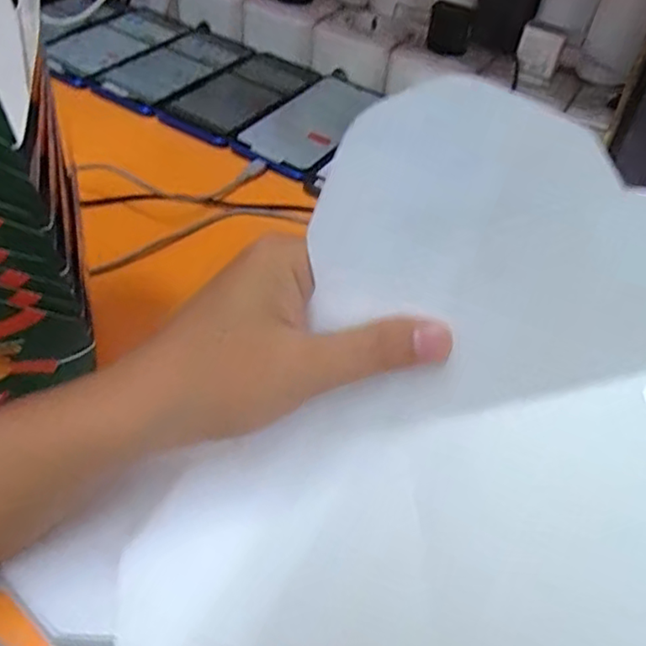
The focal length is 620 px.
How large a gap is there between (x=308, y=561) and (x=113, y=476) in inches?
3.05

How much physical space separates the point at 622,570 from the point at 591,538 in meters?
0.01

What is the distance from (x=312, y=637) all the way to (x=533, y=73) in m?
0.49

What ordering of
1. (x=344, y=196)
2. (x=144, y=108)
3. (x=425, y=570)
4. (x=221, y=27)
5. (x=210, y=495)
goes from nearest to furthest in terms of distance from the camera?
(x=344, y=196) < (x=425, y=570) < (x=210, y=495) < (x=144, y=108) < (x=221, y=27)

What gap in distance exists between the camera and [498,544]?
0.21 meters

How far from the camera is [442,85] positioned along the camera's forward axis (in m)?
0.18

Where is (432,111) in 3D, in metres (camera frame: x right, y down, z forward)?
(0.032, -0.061, 0.180)

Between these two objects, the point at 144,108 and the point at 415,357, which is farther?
the point at 144,108

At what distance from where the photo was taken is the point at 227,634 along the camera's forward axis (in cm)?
22.4

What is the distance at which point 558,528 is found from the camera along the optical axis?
20.8 centimetres

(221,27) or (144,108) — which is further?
(221,27)

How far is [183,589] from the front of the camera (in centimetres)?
23.2

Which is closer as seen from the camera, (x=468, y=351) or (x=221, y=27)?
(x=468, y=351)

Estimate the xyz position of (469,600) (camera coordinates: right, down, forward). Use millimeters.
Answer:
(50, 94, 210)

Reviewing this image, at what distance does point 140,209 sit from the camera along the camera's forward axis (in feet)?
1.49

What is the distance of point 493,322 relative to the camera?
0.707ft

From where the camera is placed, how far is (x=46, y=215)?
0.21 meters

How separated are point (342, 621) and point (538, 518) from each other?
0.254ft

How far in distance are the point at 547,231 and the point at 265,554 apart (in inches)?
6.01

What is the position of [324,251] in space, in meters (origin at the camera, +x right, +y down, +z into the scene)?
(0.000, -0.024, 0.206)

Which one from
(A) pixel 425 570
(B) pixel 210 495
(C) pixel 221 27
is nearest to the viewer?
(A) pixel 425 570

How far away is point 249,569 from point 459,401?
101 mm

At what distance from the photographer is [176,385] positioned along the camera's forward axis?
206mm
